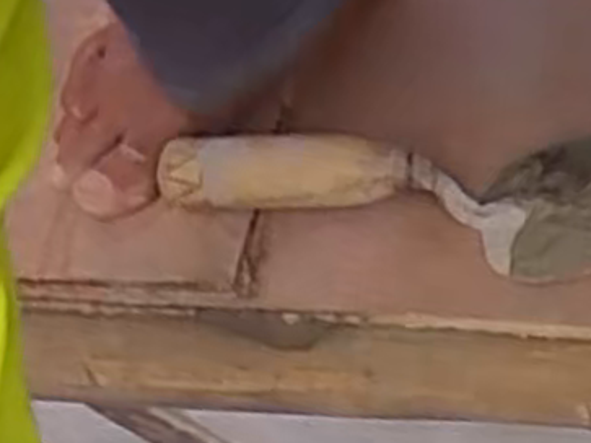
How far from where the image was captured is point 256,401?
1.907ft

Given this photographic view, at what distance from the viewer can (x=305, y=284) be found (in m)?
0.541

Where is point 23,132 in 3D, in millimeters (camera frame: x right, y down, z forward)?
(-64, -21, 303)

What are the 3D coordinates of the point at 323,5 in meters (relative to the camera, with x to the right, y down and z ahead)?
(0.013, -0.094, 0.538)

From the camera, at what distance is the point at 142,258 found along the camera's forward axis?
0.552 m

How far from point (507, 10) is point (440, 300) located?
0.194 metres

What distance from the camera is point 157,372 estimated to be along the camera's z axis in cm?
58.0

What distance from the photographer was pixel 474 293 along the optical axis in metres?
0.524

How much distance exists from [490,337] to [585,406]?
5.4cm

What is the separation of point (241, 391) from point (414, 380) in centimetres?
8.5

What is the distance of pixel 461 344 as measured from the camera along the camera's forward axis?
1.754ft

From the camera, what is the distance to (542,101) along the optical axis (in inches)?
23.55

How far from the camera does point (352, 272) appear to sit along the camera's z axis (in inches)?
21.30

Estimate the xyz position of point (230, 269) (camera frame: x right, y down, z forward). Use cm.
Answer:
(-2.8, 2.2, 54.5)

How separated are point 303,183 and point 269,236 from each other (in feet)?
0.133

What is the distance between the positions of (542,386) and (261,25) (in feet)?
0.654

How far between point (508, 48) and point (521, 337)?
0.178 m

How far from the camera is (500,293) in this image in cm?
52.2
